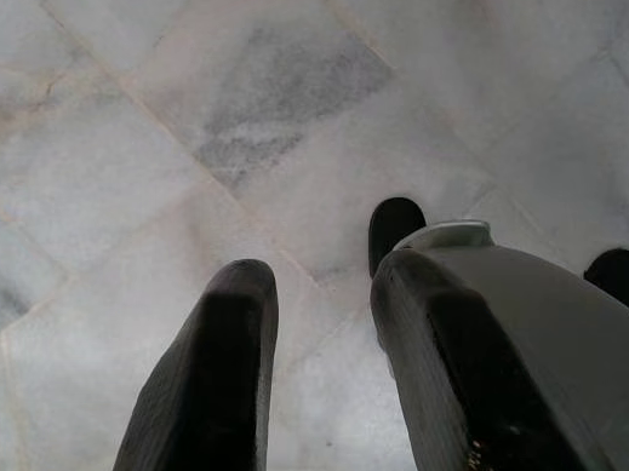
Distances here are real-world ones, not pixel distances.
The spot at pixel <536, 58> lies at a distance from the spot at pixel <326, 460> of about 58.0 centimeters.
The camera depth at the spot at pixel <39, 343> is 66.9 centimeters.
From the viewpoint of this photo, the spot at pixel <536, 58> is 62.1 centimeters away.
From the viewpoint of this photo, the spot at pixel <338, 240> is 63.9 centimeters away.
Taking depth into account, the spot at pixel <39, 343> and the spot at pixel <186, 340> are 71.6 centimeters apart.
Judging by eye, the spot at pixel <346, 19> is 62.5 centimeters from the camera.
